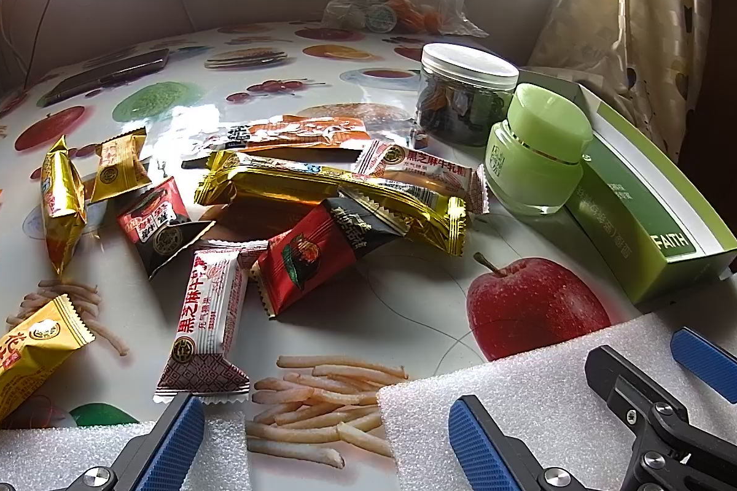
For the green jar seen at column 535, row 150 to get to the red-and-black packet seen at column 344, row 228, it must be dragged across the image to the left.
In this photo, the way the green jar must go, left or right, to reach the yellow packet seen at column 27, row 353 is left.
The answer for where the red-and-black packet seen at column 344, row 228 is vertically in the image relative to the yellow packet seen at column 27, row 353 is up.
